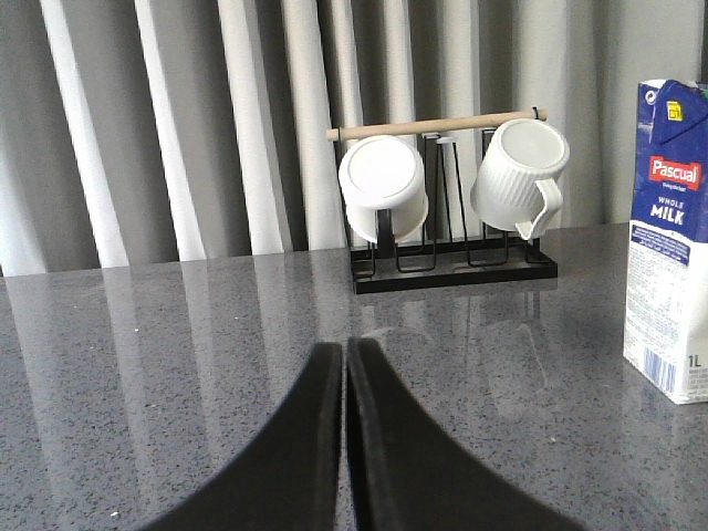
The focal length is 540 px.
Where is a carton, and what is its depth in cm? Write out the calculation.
Location: (667, 262)
Opposite edges: (665, 81), (665, 395)
Span in pixels = 395 - 81 = 314 px
Physical span ≈ 20.3 cm
Distance = focal length · physical span / span in pixels = 540 · 20.3 / 314 = 34.9 cm
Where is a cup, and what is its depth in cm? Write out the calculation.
Location: (514, 196)
Opposite edges: (503, 229), (545, 123)
Span in pixels = √((545 - 503)² + (229 - 123)²) = 114 px
Physical span ≈ 11.8 cm
Distance = focal length · physical span / span in pixels = 540 · 11.8 / 114 = 55.9 cm
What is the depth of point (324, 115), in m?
0.730
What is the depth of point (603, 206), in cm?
80.3
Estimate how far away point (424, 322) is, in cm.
51.0
